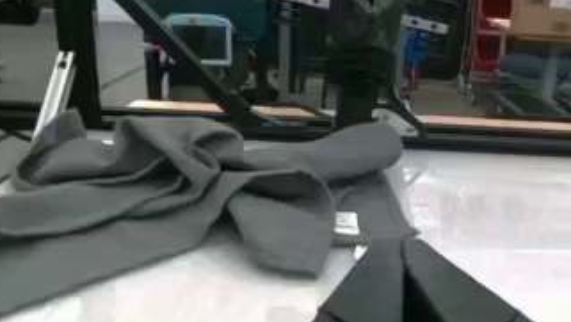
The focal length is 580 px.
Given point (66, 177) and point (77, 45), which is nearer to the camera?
point (66, 177)

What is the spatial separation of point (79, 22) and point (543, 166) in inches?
24.13

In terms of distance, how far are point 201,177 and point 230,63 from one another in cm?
237.9

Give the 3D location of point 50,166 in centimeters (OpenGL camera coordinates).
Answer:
(-22.1, -0.5, -57.2)

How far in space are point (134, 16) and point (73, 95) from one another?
0.13 meters

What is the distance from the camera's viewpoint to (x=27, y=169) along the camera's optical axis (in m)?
0.59

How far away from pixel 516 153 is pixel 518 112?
1645 mm

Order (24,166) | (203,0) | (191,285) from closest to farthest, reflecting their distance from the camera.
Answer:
(191,285) → (24,166) → (203,0)

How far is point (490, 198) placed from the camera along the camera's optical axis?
0.60 m

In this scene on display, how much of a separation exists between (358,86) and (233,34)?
2172mm

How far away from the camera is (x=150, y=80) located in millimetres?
3031

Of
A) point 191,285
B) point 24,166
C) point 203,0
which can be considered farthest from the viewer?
point 203,0

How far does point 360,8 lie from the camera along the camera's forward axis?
552 millimetres

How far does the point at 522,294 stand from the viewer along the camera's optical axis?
42.5 centimetres

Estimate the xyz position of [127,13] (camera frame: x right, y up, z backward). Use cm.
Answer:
(-19.4, 18.4, -74.0)

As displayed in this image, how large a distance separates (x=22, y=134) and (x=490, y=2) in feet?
13.29

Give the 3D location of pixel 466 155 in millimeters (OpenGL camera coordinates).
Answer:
(238, 7, -733)

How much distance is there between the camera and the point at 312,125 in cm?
79.1

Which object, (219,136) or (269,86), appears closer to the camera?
(219,136)

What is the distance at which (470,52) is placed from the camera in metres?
4.30

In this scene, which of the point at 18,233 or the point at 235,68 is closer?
the point at 18,233

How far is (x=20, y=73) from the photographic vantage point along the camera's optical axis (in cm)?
445.5

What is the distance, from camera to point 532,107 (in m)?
2.32
